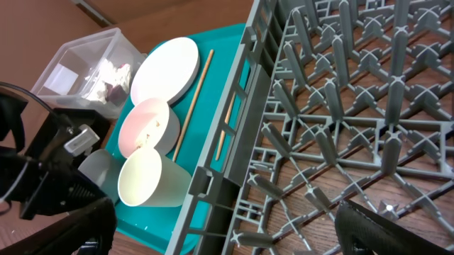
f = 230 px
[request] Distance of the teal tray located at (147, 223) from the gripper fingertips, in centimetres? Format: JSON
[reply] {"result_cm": 31.8}
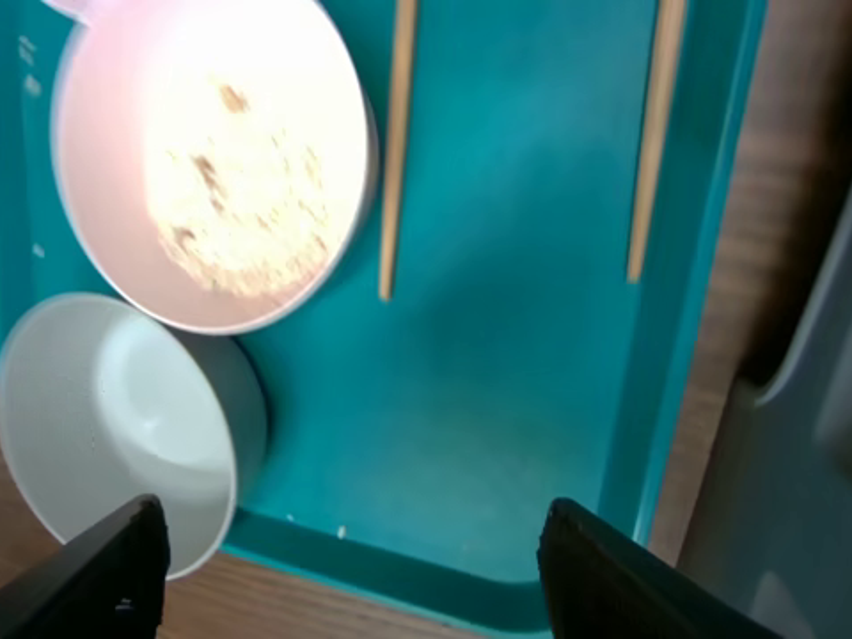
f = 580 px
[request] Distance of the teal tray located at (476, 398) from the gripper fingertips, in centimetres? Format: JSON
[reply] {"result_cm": 13.2}
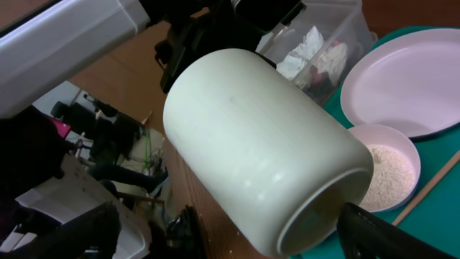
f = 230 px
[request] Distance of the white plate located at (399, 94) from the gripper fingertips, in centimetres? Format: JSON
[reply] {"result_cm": 37.8}
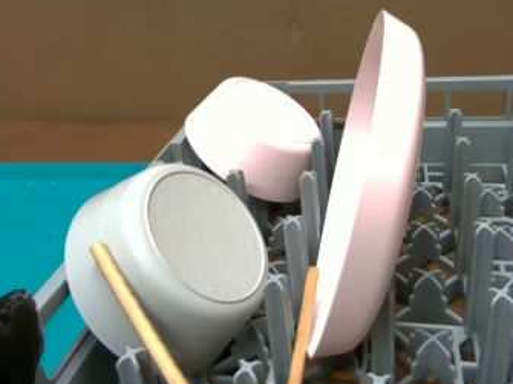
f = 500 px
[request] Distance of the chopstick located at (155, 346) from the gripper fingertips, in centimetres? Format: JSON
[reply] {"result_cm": 14.1}
